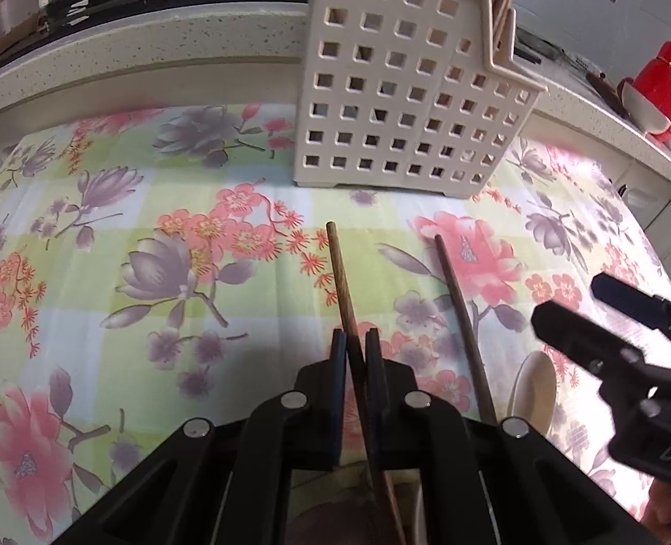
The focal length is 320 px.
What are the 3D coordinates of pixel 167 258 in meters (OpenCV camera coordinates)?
(-0.094, -0.007, 0.158)

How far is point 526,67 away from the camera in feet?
0.741

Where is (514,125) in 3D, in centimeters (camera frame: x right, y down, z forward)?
(11.4, -9.5, 16.3)

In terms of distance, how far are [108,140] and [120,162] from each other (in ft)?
0.153

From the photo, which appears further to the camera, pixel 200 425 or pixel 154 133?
pixel 154 133

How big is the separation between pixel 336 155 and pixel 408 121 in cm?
4.8

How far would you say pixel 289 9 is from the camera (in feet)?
0.608

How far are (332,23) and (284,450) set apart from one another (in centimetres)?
16.4

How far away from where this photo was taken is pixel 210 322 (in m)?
0.143

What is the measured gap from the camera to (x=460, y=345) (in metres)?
0.155

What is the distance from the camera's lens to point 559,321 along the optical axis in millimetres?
104

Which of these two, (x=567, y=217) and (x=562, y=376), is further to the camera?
(x=567, y=217)

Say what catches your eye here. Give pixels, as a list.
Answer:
- table (75, 242)
- chopstick (338, 262)

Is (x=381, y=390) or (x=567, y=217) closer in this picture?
(x=381, y=390)

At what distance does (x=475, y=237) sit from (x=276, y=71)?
0.215 metres

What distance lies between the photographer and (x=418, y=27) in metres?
0.114

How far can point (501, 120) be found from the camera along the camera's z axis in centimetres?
16.0

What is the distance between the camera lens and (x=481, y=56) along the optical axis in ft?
0.407
